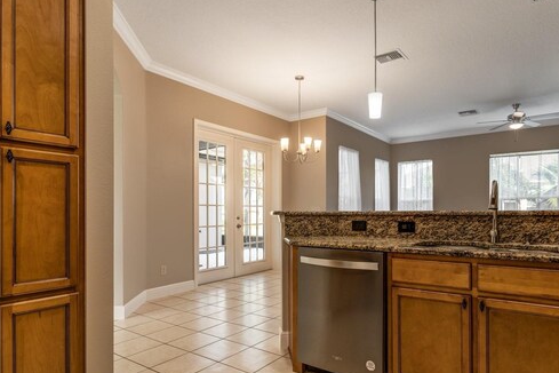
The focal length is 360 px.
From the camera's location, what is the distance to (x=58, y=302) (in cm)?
172

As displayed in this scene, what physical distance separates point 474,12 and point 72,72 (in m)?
3.20

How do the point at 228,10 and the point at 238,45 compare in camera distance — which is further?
the point at 238,45

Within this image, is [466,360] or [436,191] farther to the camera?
[436,191]

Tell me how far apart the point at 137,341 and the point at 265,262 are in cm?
331

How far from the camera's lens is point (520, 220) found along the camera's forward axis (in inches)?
81.9

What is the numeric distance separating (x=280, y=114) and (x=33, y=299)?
533 cm

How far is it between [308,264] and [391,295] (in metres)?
0.57

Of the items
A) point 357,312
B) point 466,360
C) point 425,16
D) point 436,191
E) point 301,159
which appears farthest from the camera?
point 436,191

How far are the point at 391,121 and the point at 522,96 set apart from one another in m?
2.45

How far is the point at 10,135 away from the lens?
159 cm

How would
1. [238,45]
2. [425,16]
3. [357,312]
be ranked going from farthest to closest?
[238,45]
[425,16]
[357,312]

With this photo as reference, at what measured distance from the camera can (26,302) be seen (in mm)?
1631

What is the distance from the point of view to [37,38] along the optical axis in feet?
5.44

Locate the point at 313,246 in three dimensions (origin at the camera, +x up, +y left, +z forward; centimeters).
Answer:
(-39, -23, 232)

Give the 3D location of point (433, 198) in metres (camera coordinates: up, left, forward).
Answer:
(-0.29, -3.80, 8.43)

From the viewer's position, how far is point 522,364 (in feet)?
5.42

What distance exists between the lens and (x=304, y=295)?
93.9 inches

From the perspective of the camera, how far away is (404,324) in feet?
6.57

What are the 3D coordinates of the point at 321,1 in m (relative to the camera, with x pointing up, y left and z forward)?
(1.58, -0.37, 2.97)

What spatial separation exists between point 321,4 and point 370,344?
106 inches

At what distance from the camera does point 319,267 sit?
7.54 ft

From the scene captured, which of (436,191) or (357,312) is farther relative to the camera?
(436,191)
